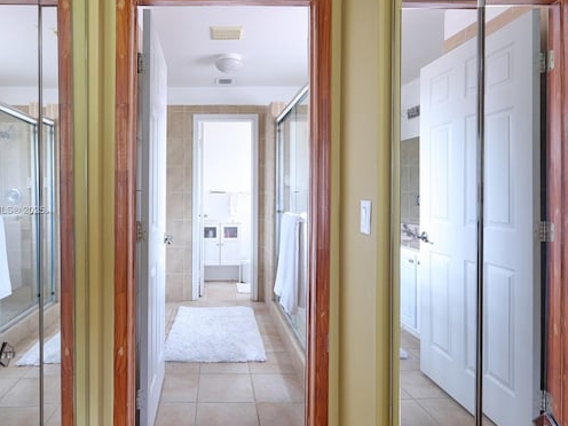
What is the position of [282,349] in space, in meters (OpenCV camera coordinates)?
(-0.02, 1.15, 3.69)

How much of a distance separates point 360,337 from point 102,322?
1.03m

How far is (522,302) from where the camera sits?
28.5 inches

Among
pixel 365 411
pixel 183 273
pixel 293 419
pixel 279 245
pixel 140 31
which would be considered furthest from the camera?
pixel 183 273

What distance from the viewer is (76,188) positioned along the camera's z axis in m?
1.65

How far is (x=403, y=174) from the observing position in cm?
128

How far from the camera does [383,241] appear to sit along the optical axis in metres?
1.38

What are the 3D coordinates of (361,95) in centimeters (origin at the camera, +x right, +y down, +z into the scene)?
(27, -42, 157)

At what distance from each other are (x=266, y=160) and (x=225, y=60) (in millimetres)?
1571

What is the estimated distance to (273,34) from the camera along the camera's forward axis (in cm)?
341

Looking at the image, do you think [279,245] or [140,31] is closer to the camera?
[140,31]

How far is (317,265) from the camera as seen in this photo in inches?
72.8

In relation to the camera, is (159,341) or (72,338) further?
(159,341)

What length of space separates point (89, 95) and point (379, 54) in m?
1.12

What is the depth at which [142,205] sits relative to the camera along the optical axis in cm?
195

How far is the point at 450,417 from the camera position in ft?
3.45

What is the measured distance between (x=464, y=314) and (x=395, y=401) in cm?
53

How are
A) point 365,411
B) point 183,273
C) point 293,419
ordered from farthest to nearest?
point 183,273, point 293,419, point 365,411

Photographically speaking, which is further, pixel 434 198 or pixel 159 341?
pixel 159 341

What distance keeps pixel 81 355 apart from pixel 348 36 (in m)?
1.64

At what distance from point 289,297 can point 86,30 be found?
245cm

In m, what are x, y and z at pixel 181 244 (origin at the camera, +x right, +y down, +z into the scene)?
(-1.26, 0.39, 5.30)

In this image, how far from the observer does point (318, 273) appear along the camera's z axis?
1843 millimetres
